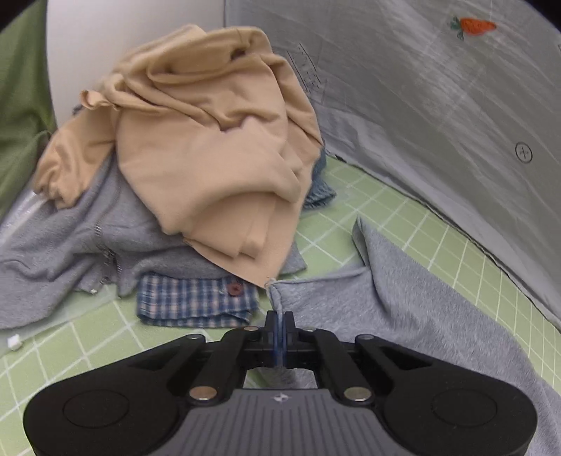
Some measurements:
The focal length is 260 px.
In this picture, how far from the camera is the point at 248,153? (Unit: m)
0.197
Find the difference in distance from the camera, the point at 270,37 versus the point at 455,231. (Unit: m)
0.073
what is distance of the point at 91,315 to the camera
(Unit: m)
0.175
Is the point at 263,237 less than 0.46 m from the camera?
yes
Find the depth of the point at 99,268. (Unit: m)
0.197
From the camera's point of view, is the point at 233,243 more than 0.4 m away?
no
